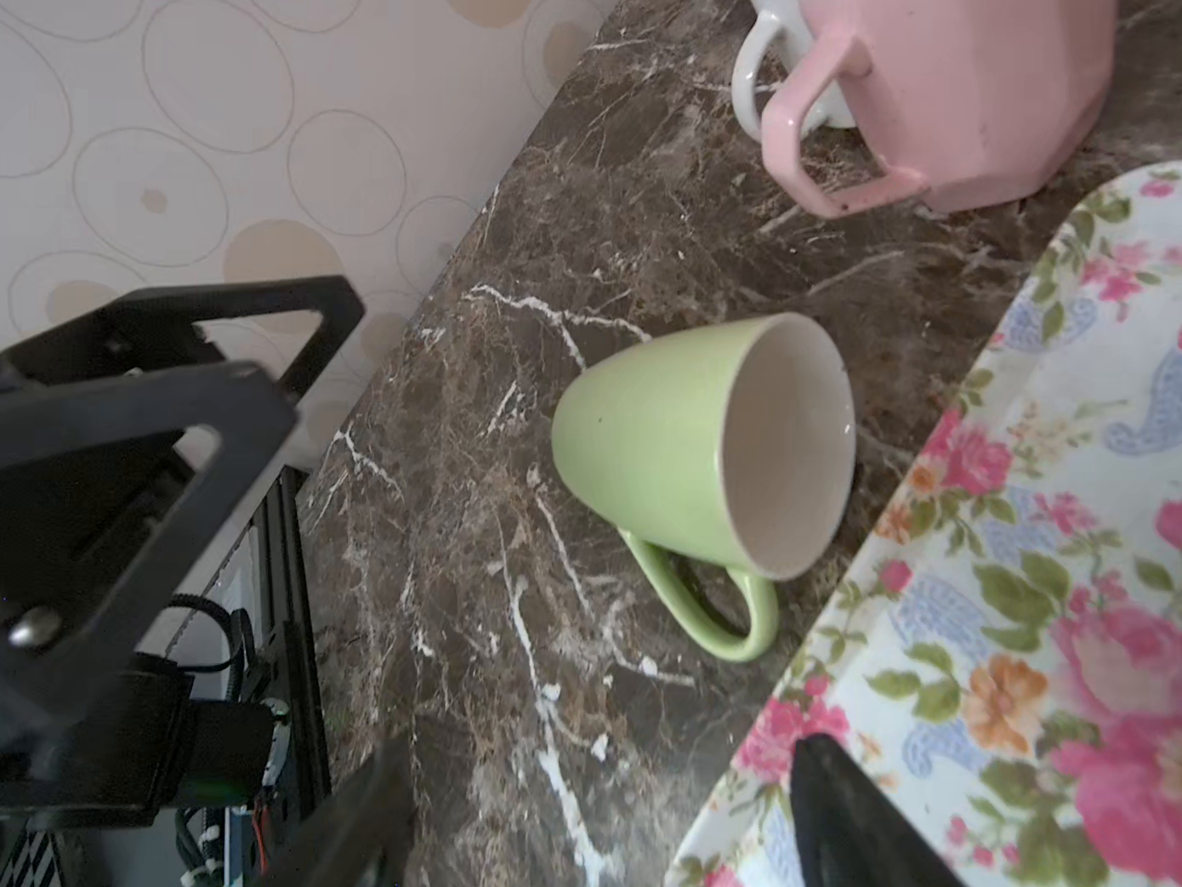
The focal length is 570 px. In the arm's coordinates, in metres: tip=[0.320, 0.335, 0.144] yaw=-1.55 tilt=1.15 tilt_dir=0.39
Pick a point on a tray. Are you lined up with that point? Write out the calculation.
Tray: pixel (1107, 661)
Going straight down, the gripper lands at: (861, 795)
Error right in the image ≈ 0.072 m
Error up in the image ≈ 0.028 m
Image right, in the arm's axes = (cos(yaw), sin(yaw)) = (cos(-1.55), sin(-1.55)) = (0.021, -1.000)
Image up, in the arm's axes = (-sin(yaw), cos(yaw)) = (1.000, 0.021)
Move = error right × image right + error up × image up = 0.072 × (0.021, -1.000) + 0.028 × (1.000, 0.021) = (0.030, -0.071) m
Target = tip + move = (0.320, 0.335) + (0.030, -0.071) = (0.350, 0.264) m
Length of the move = √(0.030² + (-0.071)²) = 0.077 m
Lined up (within 0.02 m)? 0.077 ≥ 0.02, so no
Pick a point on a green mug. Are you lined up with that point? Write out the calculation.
Green mug: pixel (704, 430)
Going straight down, the gripper lands at: (861, 795)
Error right in the image ≈ 0.001 m
Error up in the image ≈ 0.084 m
Image right, in the arm's axes = (cos(yaw), sin(yaw)) = (cos(-1.55), sin(-1.55)) = (0.021, -1.000)
Image up, in the arm's axes = (-sin(yaw), cos(yaw)) = (1.000, 0.021)
Move = error right × image right + error up × image up = 0.001 × (0.021, -1.000) + 0.084 × (1.000, 0.021) = (0.084, 0.001) m
Target = tip + move = (0.320, 0.335) + (0.084, 0.001) = (0.404, 0.336) m
Length of the move = √(0.084² + 0.001²) = 0.084 m
Lined up (within 0.02 m)? 0.084 ≥ 0.02, so no
